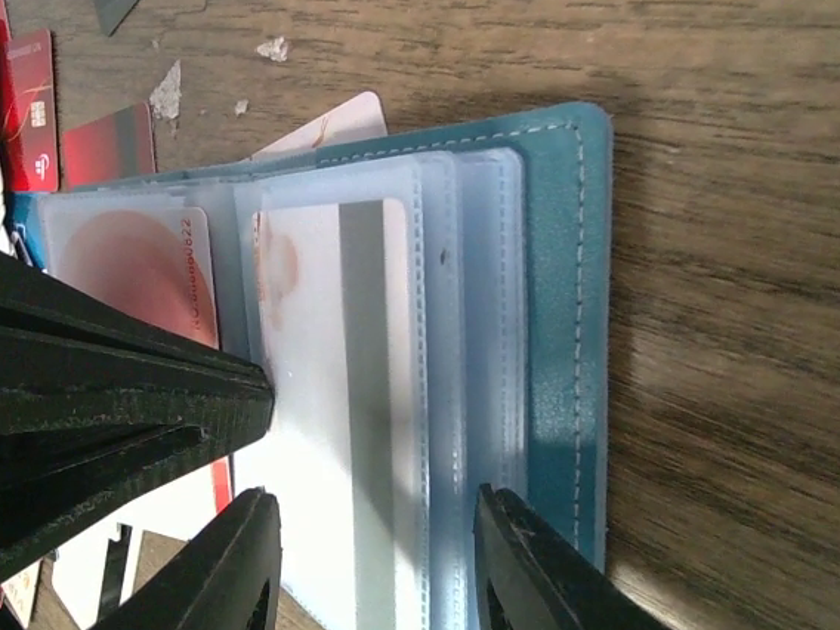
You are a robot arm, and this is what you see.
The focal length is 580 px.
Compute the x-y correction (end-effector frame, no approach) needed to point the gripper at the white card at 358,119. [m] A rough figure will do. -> left: 0.00 meters and up: 0.06 meters
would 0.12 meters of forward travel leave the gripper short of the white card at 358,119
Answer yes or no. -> no
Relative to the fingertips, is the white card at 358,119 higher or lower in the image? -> higher
